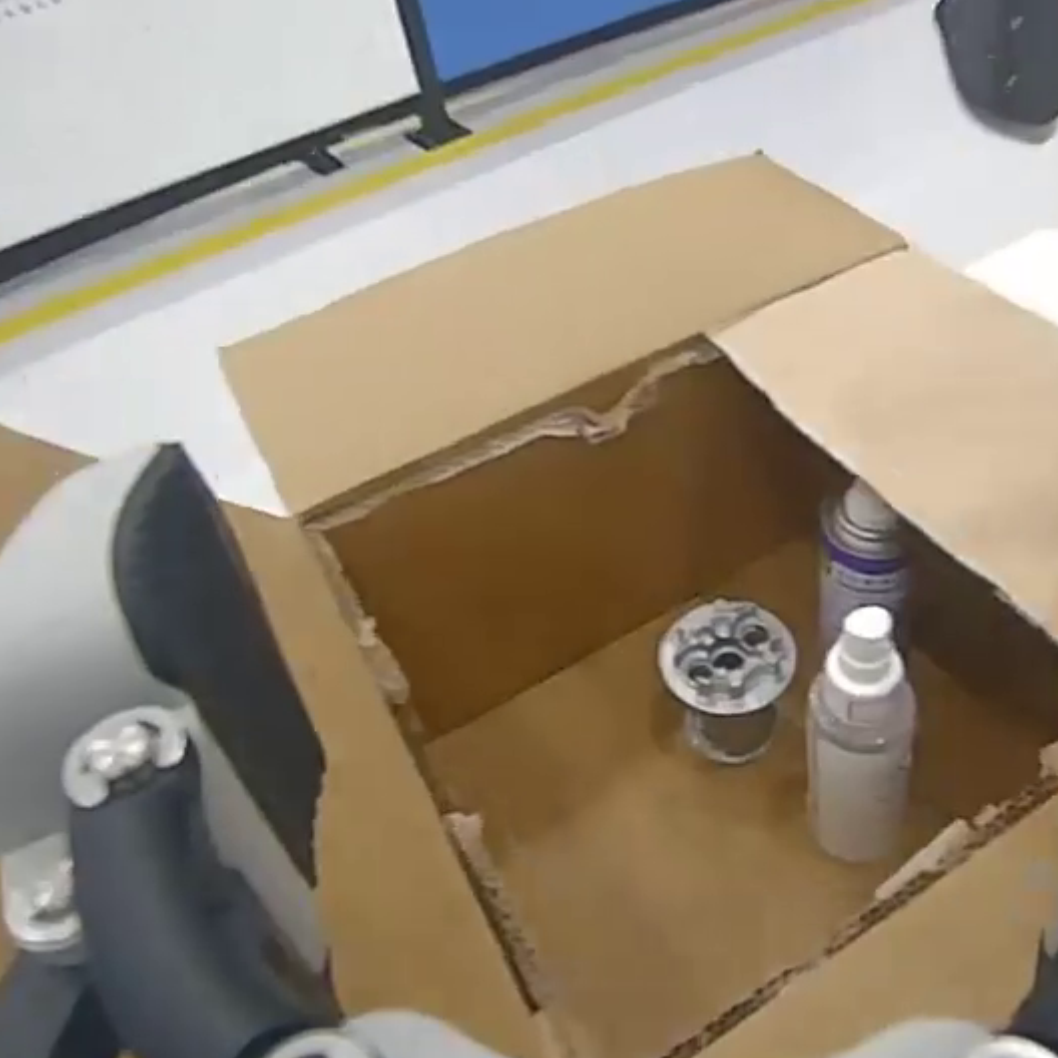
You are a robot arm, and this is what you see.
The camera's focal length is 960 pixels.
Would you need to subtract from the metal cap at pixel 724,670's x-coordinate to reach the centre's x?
yes
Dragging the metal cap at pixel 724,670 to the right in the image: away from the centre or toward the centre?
away from the centre
